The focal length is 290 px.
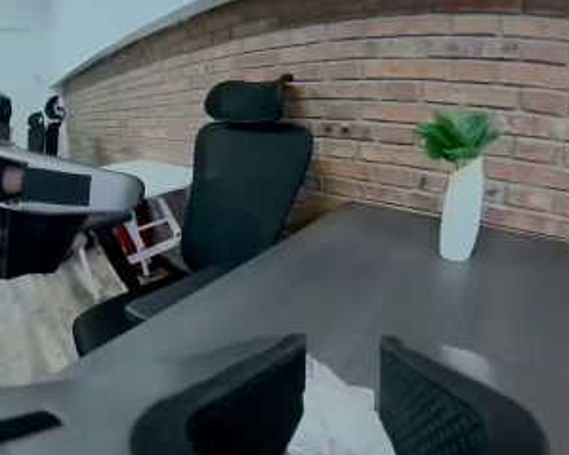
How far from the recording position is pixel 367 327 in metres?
0.385

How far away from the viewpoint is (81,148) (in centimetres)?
270.6

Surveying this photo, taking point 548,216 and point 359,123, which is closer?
point 548,216

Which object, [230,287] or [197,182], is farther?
[197,182]

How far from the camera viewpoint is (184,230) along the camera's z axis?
1.095 m

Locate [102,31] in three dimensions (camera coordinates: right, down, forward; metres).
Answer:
(-1.173, -1.145, 1.445)

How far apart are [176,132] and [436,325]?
1.430 meters

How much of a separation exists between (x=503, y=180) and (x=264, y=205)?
652 millimetres

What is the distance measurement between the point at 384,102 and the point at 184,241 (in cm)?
85.5

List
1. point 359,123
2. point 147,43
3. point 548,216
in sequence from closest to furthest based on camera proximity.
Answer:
1. point 548,216
2. point 359,123
3. point 147,43

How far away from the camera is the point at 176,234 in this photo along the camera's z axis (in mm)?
1217

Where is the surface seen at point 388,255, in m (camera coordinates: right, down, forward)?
(0.208, 0.059, 0.556)

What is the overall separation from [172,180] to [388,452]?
4.018 ft

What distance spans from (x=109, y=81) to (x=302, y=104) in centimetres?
175.3

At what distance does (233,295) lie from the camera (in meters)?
0.479

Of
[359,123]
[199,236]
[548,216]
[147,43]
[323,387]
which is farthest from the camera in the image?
[147,43]

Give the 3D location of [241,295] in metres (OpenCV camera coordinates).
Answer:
(-0.071, 0.111, 0.480)

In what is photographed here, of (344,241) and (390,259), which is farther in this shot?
(344,241)

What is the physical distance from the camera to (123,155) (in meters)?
1.946

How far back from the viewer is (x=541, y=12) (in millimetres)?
379

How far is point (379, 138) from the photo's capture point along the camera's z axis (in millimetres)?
757

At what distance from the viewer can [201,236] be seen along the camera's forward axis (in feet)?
3.385

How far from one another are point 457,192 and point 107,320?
0.969 meters
